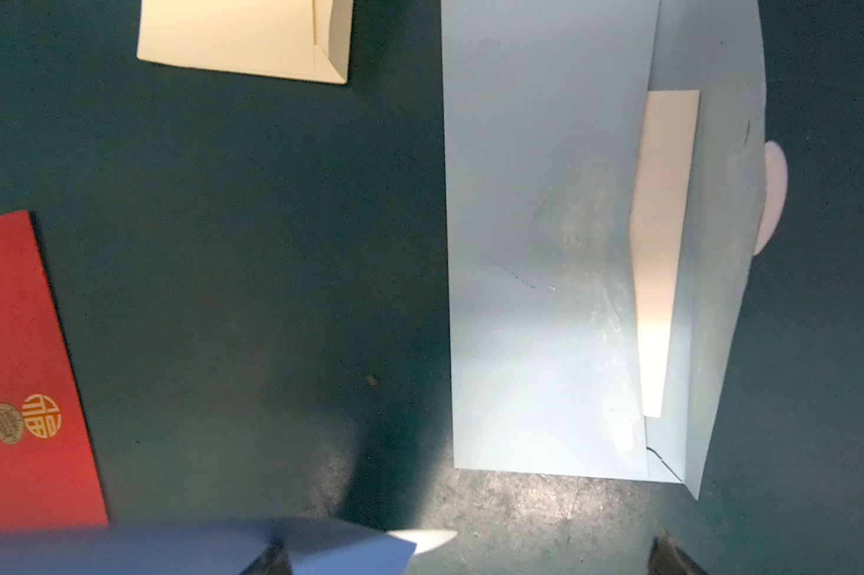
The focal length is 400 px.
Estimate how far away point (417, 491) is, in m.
0.21
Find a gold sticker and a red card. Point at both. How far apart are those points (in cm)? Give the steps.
Gold sticker: pixel (38, 408), depth ≈ 24.3 cm
Red card: pixel (2, 349), depth ≈ 24.1 cm
Gap in the image plane ≈ 3.9 cm
Depth gap = 24.3 − 24.1 = 0.2 cm
Distance = √(gap in the image plane² + depth gap²) = √(3.9² + 0.2²) = 3.9 cm
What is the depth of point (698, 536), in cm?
19.0
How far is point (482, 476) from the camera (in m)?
0.20
